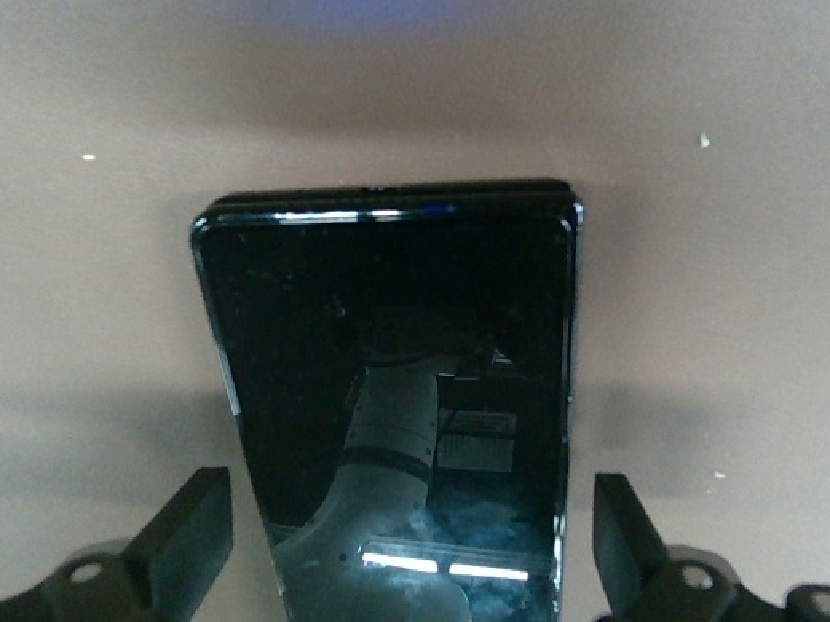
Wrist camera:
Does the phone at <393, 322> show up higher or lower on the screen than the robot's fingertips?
higher
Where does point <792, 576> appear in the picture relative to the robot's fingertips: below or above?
below
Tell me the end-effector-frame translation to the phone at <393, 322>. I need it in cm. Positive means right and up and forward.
[-0.2, 5.3, -3.8]
